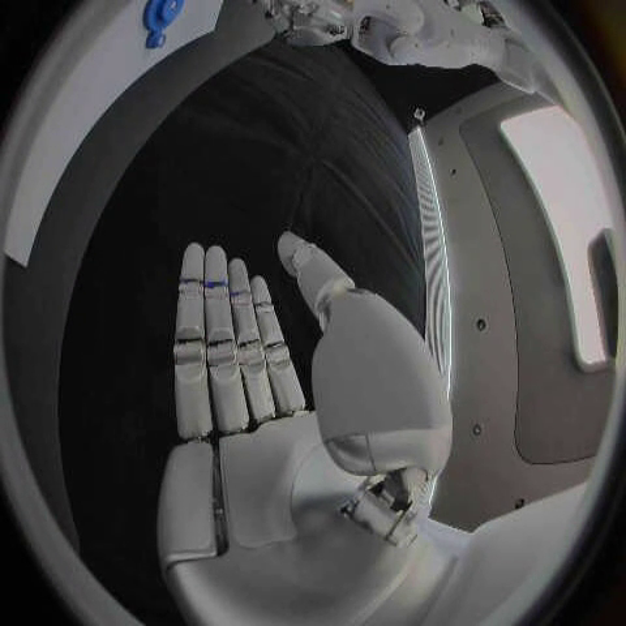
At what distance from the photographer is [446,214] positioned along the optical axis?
1282mm

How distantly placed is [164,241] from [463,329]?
173.0 centimetres

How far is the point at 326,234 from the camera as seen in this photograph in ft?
2.43

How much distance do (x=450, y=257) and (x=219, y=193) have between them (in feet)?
5.54

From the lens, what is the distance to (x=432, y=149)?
4.850ft

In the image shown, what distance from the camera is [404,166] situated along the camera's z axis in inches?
54.11

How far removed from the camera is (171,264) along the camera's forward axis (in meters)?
0.40

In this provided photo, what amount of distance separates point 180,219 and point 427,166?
2360 mm

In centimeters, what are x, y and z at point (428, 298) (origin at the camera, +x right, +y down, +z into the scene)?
(92.5, -9.5, 117.6)

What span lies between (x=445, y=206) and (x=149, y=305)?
2.16 m

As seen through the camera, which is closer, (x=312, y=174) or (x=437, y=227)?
(x=312, y=174)

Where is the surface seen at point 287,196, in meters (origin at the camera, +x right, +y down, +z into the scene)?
(-0.081, -0.373, 0.645)

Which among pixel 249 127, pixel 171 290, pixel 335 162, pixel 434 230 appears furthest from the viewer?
pixel 434 230

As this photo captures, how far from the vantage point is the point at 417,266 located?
1.19 metres

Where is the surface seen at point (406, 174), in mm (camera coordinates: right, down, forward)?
(945, -1073, 1347)

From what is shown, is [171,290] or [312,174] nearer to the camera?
[171,290]

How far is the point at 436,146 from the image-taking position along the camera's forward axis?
1.43m

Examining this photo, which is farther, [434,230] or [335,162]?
[434,230]

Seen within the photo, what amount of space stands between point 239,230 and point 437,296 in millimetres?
1410

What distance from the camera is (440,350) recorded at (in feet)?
3.57

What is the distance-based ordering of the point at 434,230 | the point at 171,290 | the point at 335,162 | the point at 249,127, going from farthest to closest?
the point at 434,230 > the point at 335,162 > the point at 249,127 > the point at 171,290

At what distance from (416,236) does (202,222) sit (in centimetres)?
147.7

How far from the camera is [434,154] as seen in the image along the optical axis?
1.44 metres
